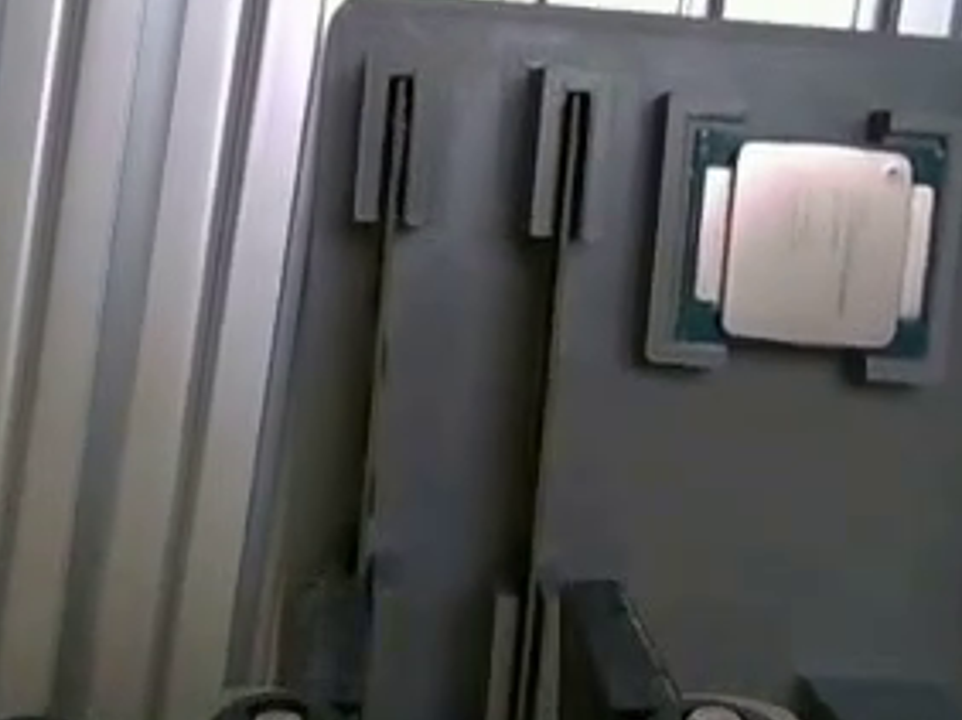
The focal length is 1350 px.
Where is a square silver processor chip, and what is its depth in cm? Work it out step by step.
Location: (820, 216)
Edge pixels: (808, 342), (822, 144)
Apparent size = √((822 - 808)² + (342 - 144)²) = 198 px
Actual size ≈ 4.2 cm
Distance from the camera = focal length × actual size / apparent size = 1350 × 4.2 / 198 = 28.6 cm
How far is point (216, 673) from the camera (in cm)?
30.7
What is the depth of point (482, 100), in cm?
29.5
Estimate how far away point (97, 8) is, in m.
0.30
